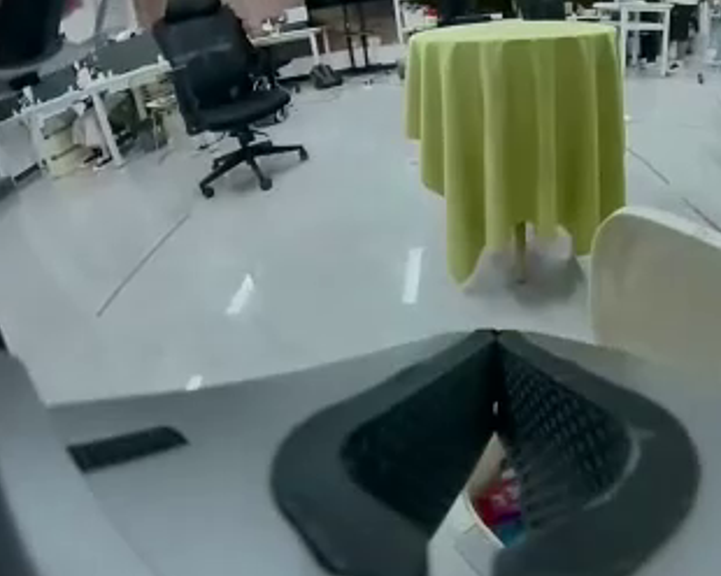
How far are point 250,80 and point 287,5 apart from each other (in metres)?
3.336

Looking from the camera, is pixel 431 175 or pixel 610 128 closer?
pixel 610 128

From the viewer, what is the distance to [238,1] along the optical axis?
14.167ft

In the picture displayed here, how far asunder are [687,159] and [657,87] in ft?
5.642

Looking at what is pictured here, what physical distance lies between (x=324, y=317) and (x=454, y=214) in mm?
526

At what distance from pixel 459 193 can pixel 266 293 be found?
0.794 meters

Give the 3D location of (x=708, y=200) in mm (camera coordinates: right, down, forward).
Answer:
(1353, -247, 913)

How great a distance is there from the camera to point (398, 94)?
3.200m

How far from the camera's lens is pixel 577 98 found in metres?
0.588

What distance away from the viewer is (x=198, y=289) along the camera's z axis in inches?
57.56

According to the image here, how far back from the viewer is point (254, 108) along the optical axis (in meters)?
1.793

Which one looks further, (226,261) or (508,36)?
(226,261)

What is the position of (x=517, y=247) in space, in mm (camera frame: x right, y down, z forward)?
(450, -103, 963)

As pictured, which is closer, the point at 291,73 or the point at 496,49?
the point at 496,49

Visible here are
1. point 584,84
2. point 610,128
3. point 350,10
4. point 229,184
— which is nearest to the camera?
point 584,84

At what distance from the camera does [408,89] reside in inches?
35.39

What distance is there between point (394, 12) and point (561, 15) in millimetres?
2883

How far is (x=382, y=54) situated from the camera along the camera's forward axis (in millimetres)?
4402

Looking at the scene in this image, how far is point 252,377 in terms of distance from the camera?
109.0 cm

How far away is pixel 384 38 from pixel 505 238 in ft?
15.614

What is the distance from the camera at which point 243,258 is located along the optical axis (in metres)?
1.543

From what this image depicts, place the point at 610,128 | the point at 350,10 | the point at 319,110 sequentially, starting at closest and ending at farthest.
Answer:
the point at 610,128, the point at 319,110, the point at 350,10

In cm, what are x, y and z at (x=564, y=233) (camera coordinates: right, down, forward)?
(70.6, -16.2, 109.6)
